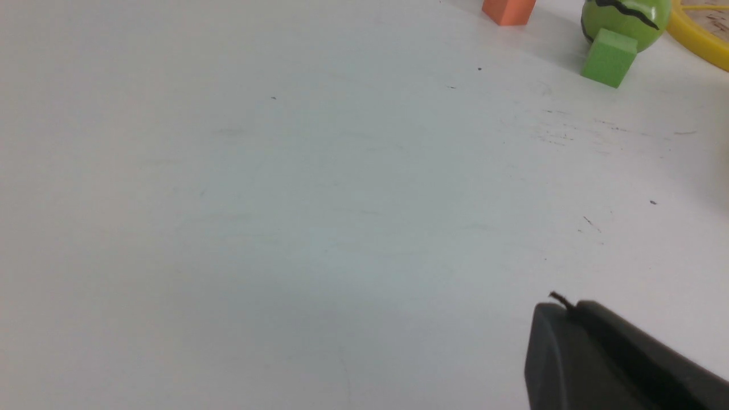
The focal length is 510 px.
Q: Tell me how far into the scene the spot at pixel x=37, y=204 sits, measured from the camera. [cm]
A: 26 centimetres
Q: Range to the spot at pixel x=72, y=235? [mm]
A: 249 millimetres
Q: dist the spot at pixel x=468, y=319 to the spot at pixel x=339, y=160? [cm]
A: 13 centimetres
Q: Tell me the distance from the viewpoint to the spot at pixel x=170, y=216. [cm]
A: 27 centimetres
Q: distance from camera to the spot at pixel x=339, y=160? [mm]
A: 325 millimetres
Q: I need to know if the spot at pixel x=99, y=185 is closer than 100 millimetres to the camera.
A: No
